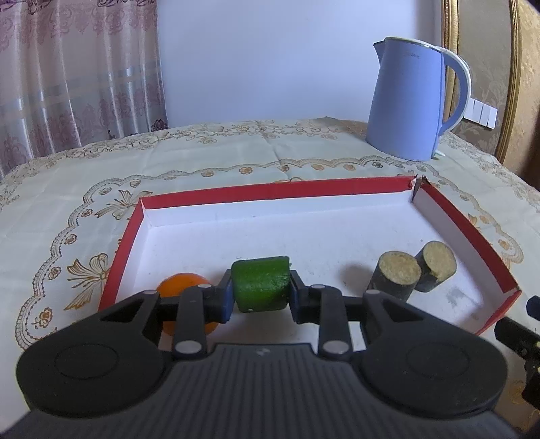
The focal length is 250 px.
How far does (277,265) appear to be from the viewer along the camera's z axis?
13.6cm

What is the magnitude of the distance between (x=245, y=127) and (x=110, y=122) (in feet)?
2.470

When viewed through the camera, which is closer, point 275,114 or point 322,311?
point 322,311

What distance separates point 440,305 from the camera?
159 mm

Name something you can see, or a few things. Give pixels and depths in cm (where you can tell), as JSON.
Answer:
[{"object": "orange", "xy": [182, 284]}, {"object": "red-walled box", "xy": [270, 189], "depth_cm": 24.4}]

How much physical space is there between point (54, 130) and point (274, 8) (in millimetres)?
975

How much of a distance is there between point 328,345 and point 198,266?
0.154 m

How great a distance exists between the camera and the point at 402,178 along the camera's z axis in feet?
0.861

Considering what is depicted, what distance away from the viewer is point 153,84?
104.4 cm

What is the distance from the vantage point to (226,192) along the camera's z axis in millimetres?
238

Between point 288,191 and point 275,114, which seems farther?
point 275,114

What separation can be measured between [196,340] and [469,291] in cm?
23.3

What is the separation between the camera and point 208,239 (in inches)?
8.86

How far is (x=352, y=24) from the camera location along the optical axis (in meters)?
0.740

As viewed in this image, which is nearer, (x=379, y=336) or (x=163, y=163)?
(x=379, y=336)

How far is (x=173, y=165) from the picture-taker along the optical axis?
1.188ft

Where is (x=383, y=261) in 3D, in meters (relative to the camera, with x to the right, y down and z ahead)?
(0.084, 0.033, 0.159)

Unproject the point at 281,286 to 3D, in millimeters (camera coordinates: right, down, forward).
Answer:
(10, 38, 130)
